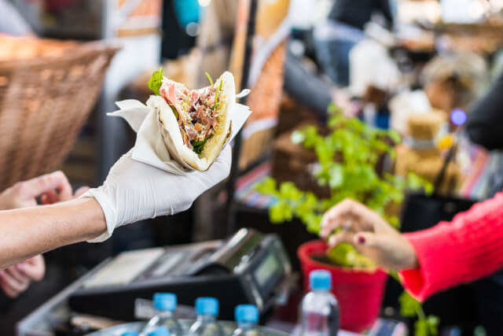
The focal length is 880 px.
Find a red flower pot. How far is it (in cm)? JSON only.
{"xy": [347, 288], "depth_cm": 161.3}
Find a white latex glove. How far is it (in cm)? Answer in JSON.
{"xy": [151, 190], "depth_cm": 92.8}
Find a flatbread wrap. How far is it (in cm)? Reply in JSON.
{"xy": [193, 118], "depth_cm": 94.6}
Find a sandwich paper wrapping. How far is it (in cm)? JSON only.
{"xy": [154, 137], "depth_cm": 93.1}
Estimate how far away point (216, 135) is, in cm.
93.7
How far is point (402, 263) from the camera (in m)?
1.52
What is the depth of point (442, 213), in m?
2.02
